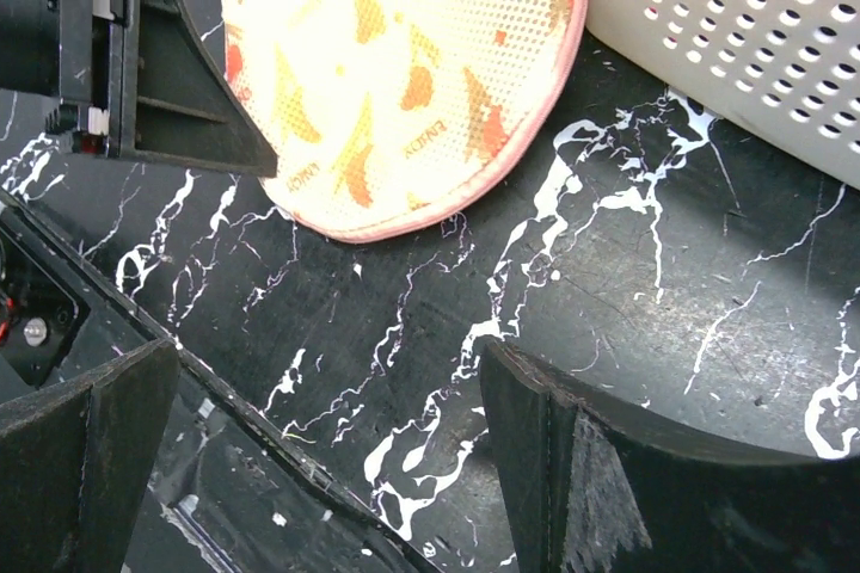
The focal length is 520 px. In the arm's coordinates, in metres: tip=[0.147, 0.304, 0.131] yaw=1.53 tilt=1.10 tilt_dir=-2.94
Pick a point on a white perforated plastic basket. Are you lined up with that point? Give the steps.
White perforated plastic basket: pixel (761, 56)
Spot straight below the gripper: (430, 362)
Gap right in the image ≈ 0.129 m
Gap up in the image ≈ 0.095 m
Image right, in the arm's axes = (cos(yaw), sin(yaw)) = (cos(1.53), sin(1.53)) = (0.041, 0.999)
Image up, in the arm's axes = (-sin(yaw), cos(yaw)) = (-0.999, 0.041)
Move = gap right × image right + gap up × image up = 0.129 × (0.041, 0.999) + 0.095 × (-0.999, 0.041) = (-0.090, 0.133) m
New position = tip + move = (0.147, 0.304) + (-0.090, 0.133) = (0.057, 0.437) m
Distance to move = √((-0.090)² + 0.133²) = 0.161 m
Lined up (within 0.02 m)? 0.161 ≥ 0.02, so no
